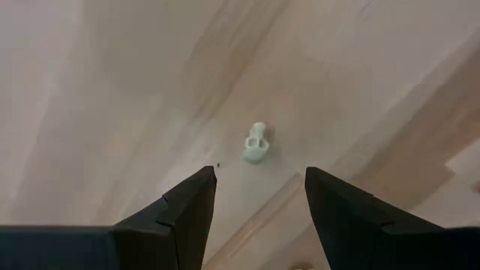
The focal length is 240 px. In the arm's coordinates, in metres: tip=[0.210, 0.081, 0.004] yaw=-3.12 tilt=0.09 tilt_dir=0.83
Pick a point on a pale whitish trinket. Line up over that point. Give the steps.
Pale whitish trinket: pixel (255, 142)
Spot straight below the gripper: (263, 154)
Gap right in the image ≈ -0.004 m
Gap up in the image ≈ 0.007 m
Image right, in the arm's axes = (cos(yaw), sin(yaw)) = (cos(-3.12), sin(-3.12)) = (-1.000, -0.022)
Image up, in the arm's axes = (-sin(yaw), cos(yaw)) = (0.022, -1.000)
Move = gap right · image right + gap up · image up = -0.004 · (-1.000, -0.022) + 0.007 · (0.022, -1.000) = (0.004, -0.007) m
Goal = tip + move = (0.210, 0.081) + (0.004, -0.007) = (0.214, 0.074) m
Distance to move = √(0.004² + (-0.007)²) = 0.008 m
Lined up to begin with (within 0.02 m)? 0.008 < 0.02, so yes
